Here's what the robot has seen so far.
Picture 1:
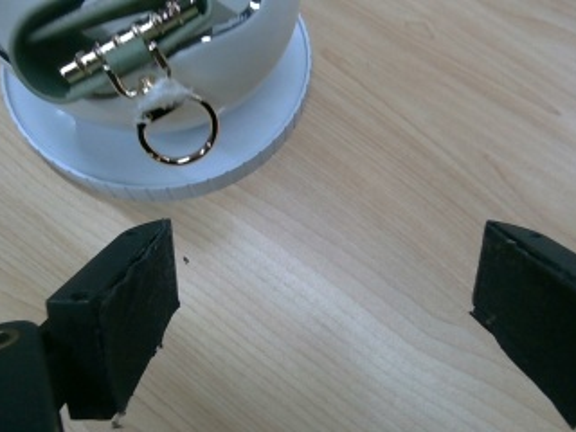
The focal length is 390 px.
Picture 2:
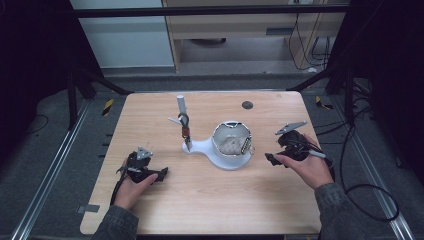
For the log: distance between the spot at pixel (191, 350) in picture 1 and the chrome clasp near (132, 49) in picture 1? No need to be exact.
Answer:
13 centimetres
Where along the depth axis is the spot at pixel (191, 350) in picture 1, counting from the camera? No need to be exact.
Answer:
18 centimetres
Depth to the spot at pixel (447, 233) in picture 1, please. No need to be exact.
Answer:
21 centimetres
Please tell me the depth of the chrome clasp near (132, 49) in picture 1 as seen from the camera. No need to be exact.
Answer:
12 centimetres
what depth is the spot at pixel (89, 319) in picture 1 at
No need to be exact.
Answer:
6 centimetres
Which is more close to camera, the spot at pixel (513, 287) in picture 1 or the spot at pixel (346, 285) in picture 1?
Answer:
The spot at pixel (513, 287) in picture 1
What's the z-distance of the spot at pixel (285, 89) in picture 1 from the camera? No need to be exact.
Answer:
22 centimetres
